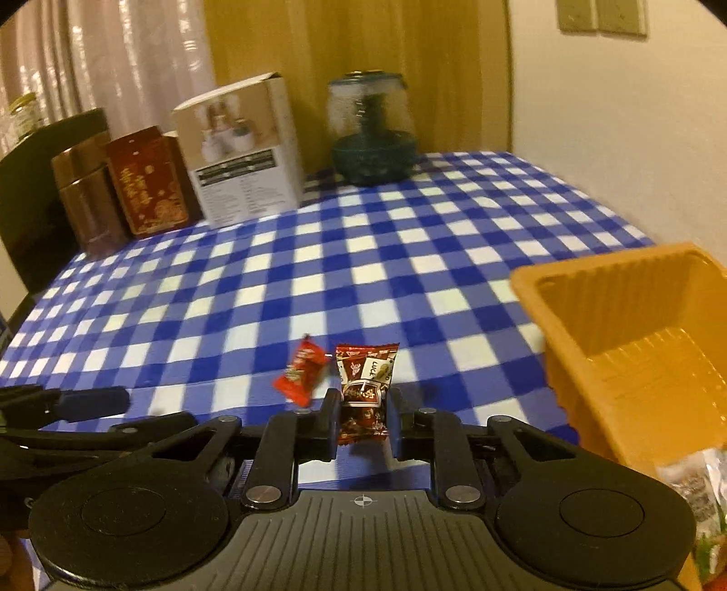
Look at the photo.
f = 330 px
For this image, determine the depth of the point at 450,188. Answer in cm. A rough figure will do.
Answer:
44
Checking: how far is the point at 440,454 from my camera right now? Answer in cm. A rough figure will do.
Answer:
7
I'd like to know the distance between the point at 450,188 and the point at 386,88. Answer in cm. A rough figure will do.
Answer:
16
